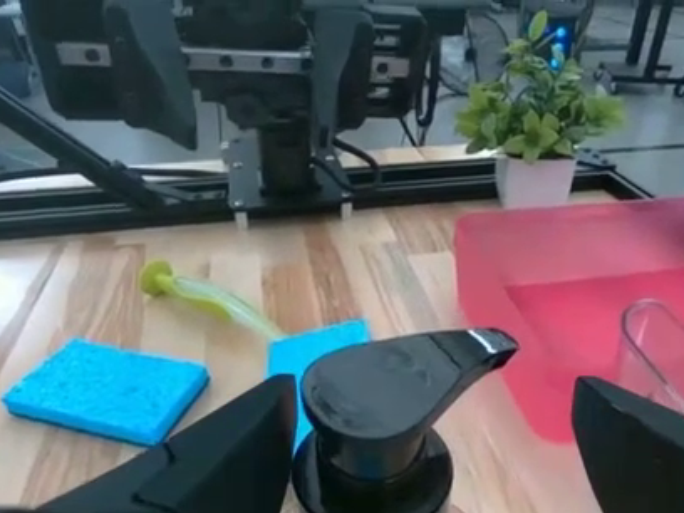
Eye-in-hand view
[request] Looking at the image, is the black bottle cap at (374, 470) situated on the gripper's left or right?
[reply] Left.
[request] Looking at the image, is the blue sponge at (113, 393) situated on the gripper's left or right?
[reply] Left.
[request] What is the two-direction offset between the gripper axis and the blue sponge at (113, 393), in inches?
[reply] Left 6.9 inches, then down 4.4 inches.
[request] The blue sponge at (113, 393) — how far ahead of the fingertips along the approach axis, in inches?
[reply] 7.8 inches.
